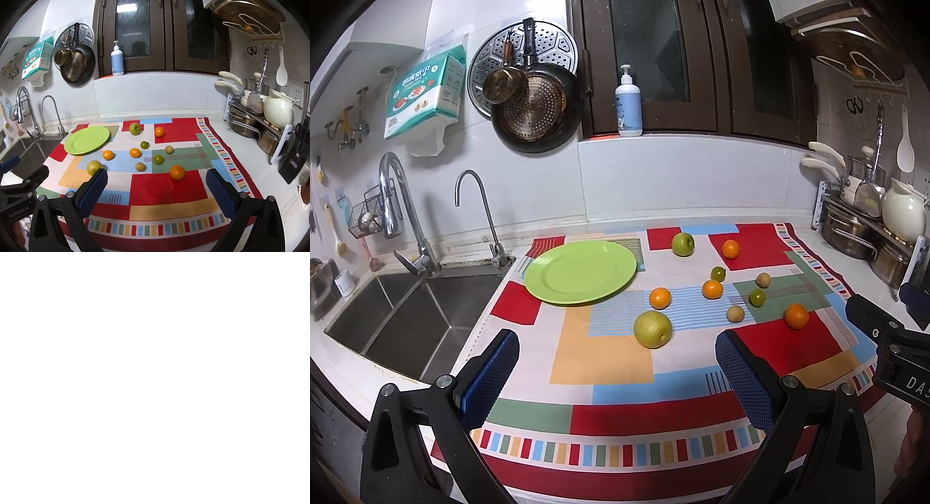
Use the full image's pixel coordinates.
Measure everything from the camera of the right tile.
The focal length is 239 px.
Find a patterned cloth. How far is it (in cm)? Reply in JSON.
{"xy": [620, 372], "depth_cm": 27.3}
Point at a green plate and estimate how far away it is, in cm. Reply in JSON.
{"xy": [579, 272], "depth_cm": 47.2}
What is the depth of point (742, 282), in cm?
40.4
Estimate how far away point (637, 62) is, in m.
0.458
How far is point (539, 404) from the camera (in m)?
0.234
